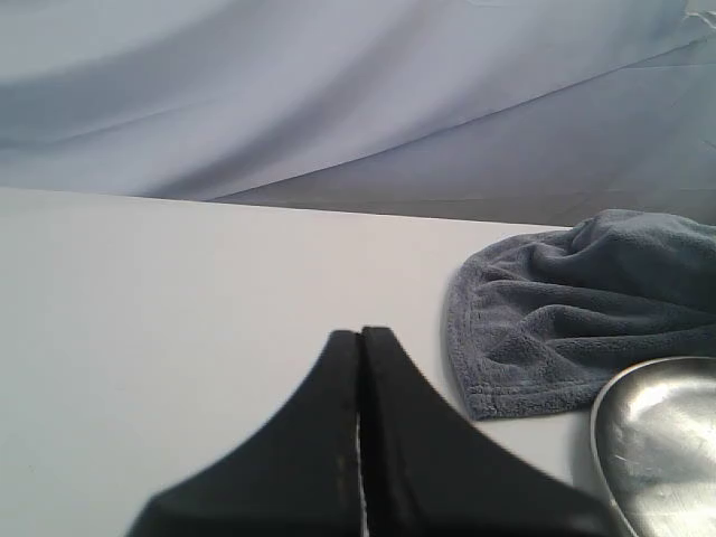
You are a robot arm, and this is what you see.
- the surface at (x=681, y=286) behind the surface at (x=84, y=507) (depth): 12.5 cm.
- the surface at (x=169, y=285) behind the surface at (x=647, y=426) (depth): 14.9 cm.
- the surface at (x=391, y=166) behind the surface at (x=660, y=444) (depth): 71.4 cm.
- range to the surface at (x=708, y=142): 103.9 cm.
